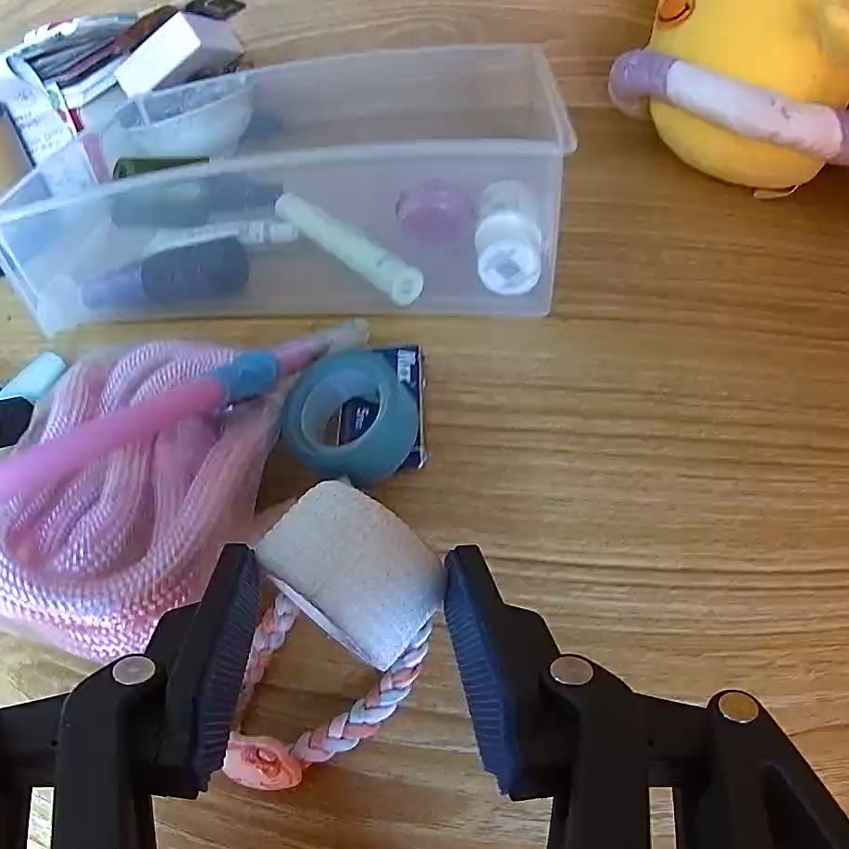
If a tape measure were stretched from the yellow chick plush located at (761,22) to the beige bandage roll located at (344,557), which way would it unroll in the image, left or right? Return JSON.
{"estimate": "left"}

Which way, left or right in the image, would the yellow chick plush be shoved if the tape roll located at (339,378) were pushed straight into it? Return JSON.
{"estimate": "right"}

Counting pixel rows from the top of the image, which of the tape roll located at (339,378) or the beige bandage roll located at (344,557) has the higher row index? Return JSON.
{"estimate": "the beige bandage roll"}

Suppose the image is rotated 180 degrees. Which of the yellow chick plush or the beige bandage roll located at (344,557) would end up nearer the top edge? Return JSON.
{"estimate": "the beige bandage roll"}

